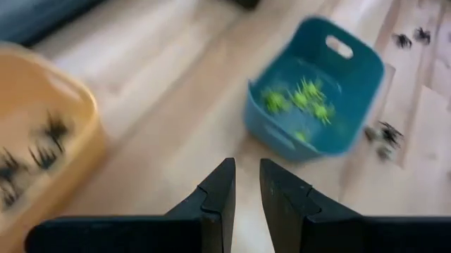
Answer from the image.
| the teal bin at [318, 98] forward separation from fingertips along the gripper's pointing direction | 7in. |
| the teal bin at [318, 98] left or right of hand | Right. |
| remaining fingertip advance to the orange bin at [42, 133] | 3in. |
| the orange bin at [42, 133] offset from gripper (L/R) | Left by 7in. |
